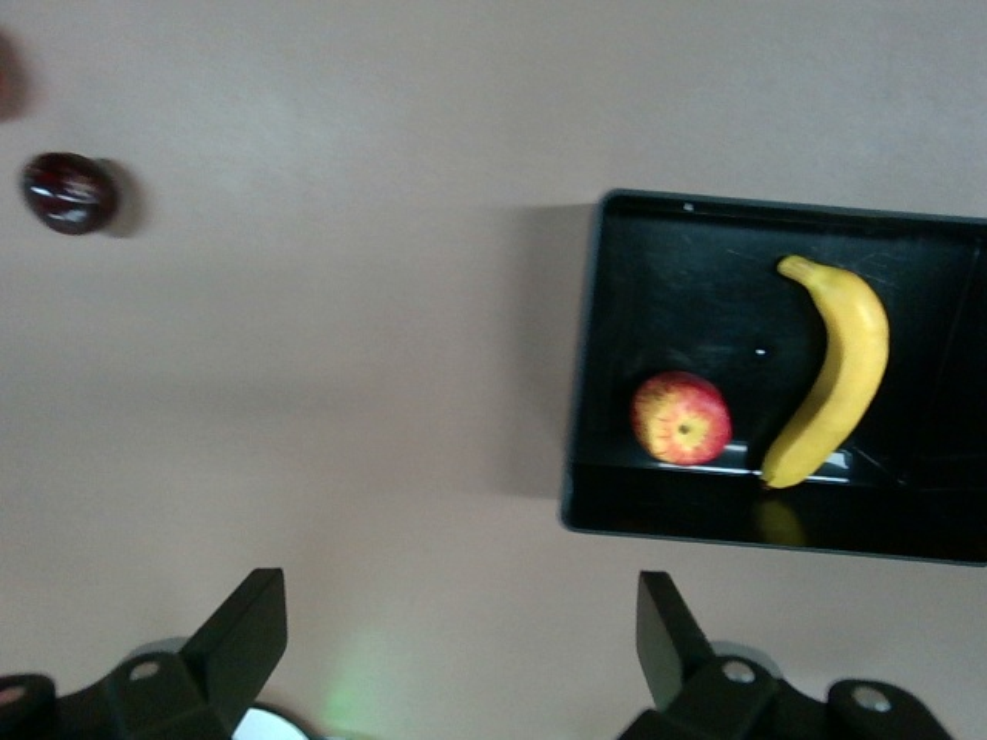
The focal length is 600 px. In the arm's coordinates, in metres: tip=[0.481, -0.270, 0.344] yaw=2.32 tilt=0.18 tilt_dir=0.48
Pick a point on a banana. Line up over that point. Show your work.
Banana: pixel (830, 412)
Spot straight below the gripper: (505, 342)
Offset right in the picture ≈ 0.254 m
Offset up in the picture ≈ -0.050 m
Picture right, in the arm's axes = (cos(yaw), sin(yaw)) = (cos(2.32), sin(2.32)) = (-0.681, 0.732)
Picture up, in the arm's axes = (-sin(yaw), cos(yaw)) = (-0.732, -0.681)
Move = offset right * picture right + offset up * picture up = 0.254 * (-0.681, 0.732) + (-0.050) * (-0.732, -0.681) = (-0.136, 0.220) m
Target = tip + move = (0.481, -0.270) + (-0.136, 0.220) = (0.345, -0.050) m
Distance to move = sqrt((-0.136)^2 + 0.220^2) = 0.259 m
Already lined up (within 0.02 m)? 0.259 >= 0.02, so no
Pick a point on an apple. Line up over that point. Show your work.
Apple: pixel (680, 417)
Spot straight below the gripper: (505, 342)
Offset right in the picture ≈ 0.131 m
Offset up in the picture ≈ -0.044 m
Picture right, in the arm's axes = (cos(yaw), sin(yaw)) = (cos(2.32), sin(2.32)) = (-0.681, 0.732)
Picture up, in the arm's axes = (-sin(yaw), cos(yaw)) = (-0.732, -0.681)
Move = offset right * picture right + offset up * picture up = 0.131 * (-0.681, 0.732) + (-0.044) * (-0.732, -0.681) = (-0.057, 0.126) m
Target = tip + move = (0.481, -0.270) + (-0.057, 0.126) = (0.424, -0.144) m
Distance to move = sqrt((-0.057)^2 + 0.126^2) = 0.138 m
Already lined up (within 0.02 m)? 0.138 >= 0.02, so no
